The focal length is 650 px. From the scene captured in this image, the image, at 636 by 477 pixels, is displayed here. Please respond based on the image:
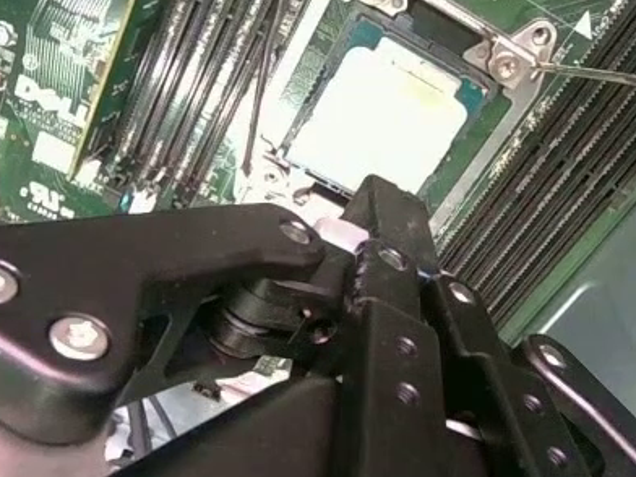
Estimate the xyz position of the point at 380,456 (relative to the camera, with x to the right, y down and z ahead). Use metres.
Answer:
(0.007, 0.024, 0.070)

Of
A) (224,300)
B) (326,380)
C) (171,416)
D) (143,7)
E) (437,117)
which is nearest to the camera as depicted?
(326,380)

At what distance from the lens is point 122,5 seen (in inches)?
8.03

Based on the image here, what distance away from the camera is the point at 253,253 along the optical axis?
0.104 metres

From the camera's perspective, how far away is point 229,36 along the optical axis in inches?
8.00

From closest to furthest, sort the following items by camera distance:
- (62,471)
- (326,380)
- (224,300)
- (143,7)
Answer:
(62,471), (326,380), (224,300), (143,7)

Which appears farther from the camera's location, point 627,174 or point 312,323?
point 627,174

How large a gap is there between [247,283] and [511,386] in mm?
46

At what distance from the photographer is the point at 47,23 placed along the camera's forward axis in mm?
209

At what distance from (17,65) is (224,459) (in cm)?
19.1

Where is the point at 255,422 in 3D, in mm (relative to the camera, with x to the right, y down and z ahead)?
(-7, 22, 77)

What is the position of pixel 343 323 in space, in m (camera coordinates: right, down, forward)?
(0.004, 0.014, 0.105)

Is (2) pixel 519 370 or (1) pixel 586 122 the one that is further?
(1) pixel 586 122

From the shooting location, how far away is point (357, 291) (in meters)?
0.109

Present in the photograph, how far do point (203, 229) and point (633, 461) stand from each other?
0.080 meters

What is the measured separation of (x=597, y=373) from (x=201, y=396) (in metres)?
0.175

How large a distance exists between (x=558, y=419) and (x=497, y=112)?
132 millimetres

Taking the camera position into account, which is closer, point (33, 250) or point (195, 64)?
point (33, 250)

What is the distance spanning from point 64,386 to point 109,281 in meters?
0.019

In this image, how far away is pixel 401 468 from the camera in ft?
0.230

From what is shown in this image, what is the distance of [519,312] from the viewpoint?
243 millimetres

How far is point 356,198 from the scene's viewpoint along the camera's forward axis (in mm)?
168

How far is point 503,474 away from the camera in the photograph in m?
0.086
